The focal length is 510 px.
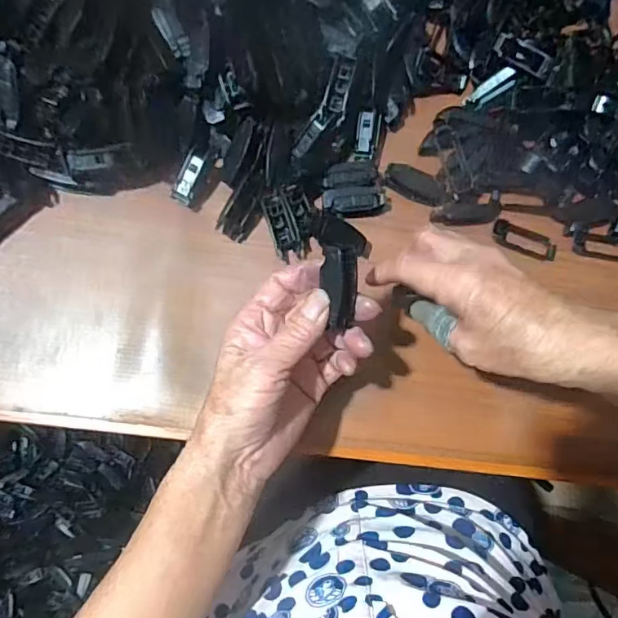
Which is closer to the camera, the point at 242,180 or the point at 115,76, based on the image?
the point at 115,76

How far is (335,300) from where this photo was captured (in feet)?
0.982

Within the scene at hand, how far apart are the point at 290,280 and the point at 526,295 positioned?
0.457 ft

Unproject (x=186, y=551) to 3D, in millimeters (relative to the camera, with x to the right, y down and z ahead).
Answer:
(-70, 141, 286)

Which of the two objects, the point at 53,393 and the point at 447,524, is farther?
the point at 447,524

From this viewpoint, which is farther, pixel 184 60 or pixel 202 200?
pixel 202 200

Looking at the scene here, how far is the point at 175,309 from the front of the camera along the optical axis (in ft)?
1.307

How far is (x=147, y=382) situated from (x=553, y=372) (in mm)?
282

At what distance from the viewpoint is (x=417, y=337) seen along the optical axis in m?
0.401

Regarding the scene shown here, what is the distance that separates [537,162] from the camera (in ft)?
1.336

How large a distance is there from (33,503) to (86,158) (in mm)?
687

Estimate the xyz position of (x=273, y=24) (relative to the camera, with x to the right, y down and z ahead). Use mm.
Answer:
(-21, -191, 398)

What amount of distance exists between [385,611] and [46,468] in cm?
73.6

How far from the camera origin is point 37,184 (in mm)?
409

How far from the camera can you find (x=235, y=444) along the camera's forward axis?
11.23 inches

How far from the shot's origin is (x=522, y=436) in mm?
395

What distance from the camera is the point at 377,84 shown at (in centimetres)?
41.4

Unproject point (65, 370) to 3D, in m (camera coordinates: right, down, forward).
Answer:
(-0.175, 0.049, 0.391)

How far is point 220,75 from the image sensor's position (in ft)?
1.294

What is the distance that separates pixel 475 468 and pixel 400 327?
0.433 ft

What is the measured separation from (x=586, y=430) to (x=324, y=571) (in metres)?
0.234
